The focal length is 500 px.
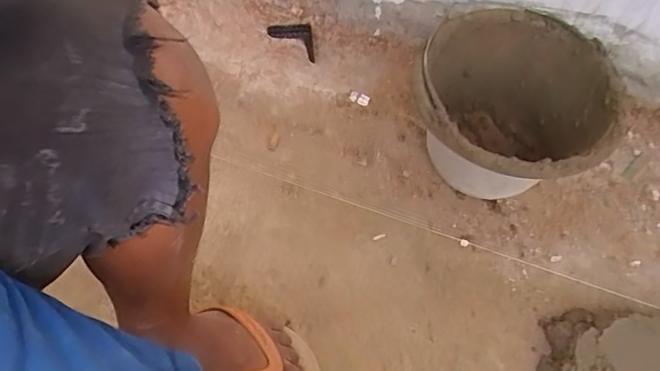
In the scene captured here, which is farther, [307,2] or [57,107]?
[307,2]

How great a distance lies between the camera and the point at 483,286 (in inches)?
26.17

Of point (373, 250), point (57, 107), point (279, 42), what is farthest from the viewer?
point (279, 42)

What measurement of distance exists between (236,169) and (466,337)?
38.6cm

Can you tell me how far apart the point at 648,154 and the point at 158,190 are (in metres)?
0.776

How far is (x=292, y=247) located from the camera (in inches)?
26.55

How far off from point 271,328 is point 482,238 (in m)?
0.315

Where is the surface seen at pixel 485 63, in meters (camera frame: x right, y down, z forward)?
(0.222, -0.174, 0.722)

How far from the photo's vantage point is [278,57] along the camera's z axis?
0.896 meters

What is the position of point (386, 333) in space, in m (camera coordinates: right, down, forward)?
(0.069, 0.183, 0.624)

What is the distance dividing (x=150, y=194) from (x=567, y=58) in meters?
0.593

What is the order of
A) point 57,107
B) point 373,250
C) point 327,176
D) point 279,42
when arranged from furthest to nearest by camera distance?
point 279,42 → point 327,176 → point 373,250 → point 57,107

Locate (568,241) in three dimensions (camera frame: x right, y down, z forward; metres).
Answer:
(0.324, 0.077, 0.691)

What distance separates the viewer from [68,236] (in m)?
0.258

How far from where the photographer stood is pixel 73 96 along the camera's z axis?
200mm

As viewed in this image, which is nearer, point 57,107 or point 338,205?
point 57,107

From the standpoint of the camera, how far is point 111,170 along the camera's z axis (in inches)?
9.13

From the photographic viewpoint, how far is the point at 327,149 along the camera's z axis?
2.573ft

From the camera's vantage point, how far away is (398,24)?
2.889 feet

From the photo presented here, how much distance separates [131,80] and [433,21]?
70.9 centimetres

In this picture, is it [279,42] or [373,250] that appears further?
[279,42]

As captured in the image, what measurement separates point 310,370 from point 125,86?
1.494ft

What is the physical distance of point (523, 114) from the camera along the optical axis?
2.444ft
